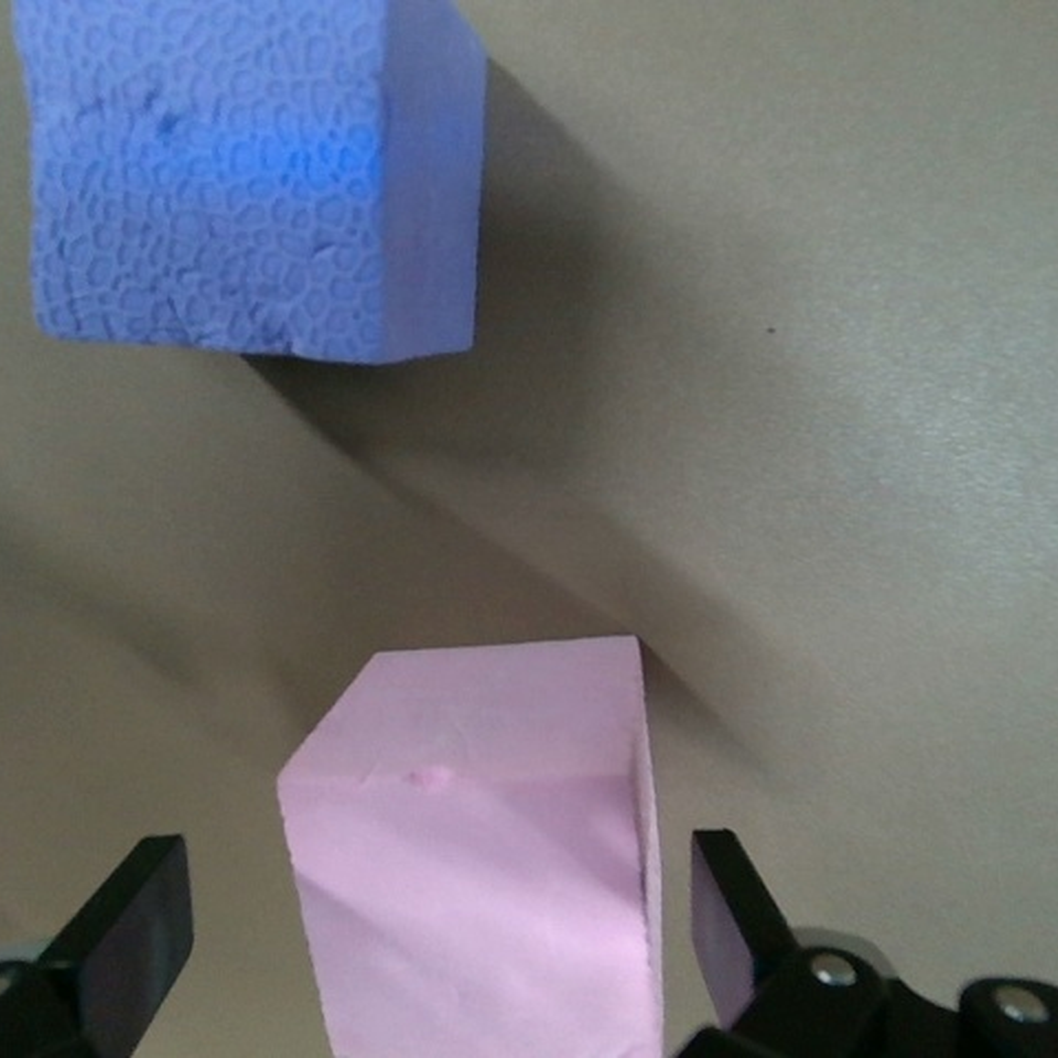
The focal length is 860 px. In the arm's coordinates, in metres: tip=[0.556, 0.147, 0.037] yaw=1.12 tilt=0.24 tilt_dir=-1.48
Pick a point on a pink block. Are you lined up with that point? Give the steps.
Pink block: pixel (466, 803)
Where the gripper would land: (443, 842)
Offset right in the picture: about 0.010 m
Offset up in the picture: about 0.025 m
Picture right, in the arm's axes = (cos(yaw), sin(yaw)) = (cos(1.12), sin(1.12)) = (0.436, 0.900)
Picture up, in the arm's axes = (-sin(yaw), cos(yaw)) = (-0.900, 0.436)
Move = offset right * picture right + offset up * picture up = 0.010 * (0.436, 0.900) + 0.025 * (-0.900, 0.436) = (-0.018, 0.020) m
New position = tip + move = (0.556, 0.147) + (-0.018, 0.020) = (0.538, 0.167) m
Length of the move = sqrt((-0.018)^2 + 0.020^2) = 0.027 m
Lined up (within 0.02 m)? 0.027 >= 0.02, so no
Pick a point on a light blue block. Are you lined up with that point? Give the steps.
Light blue block: pixel (256, 166)
Where the gripper would land: (443, 842)
Offset right in the picture: about -0.016 m
Offset up in the picture: about 0.118 m
Picture right, in the arm's axes = (cos(yaw), sin(yaw)) = (cos(1.12), sin(1.12)) = (0.436, 0.900)
Picture up, in the arm's axes = (-sin(yaw), cos(yaw)) = (-0.900, 0.436)
Move = offset right * picture right + offset up * picture up = -0.016 * (0.436, 0.900) + 0.118 * (-0.900, 0.436) = (-0.113, 0.037) m
New position = tip + move = (0.556, 0.147) + (-0.113, 0.037) = (0.443, 0.184) m
Length of the move = sqrt((-0.113)^2 + 0.037^2) = 0.119 m
Lined up (within 0.02 m)? 0.119 >= 0.02, so no
